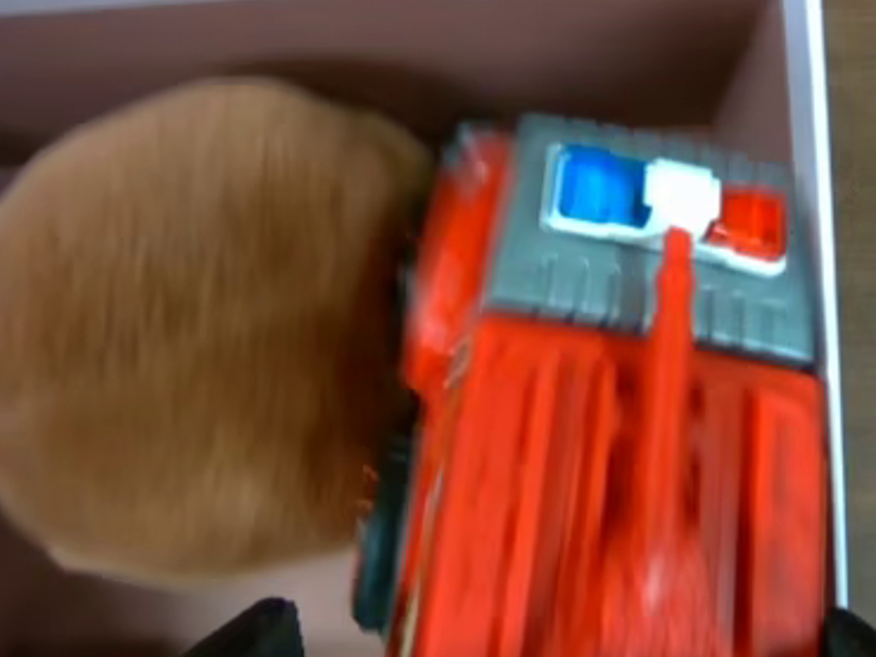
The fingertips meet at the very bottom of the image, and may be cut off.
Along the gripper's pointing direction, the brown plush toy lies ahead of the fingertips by 4.4 centimeters.
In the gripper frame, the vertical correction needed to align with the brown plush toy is 3.0 centimeters up.
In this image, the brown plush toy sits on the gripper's left.
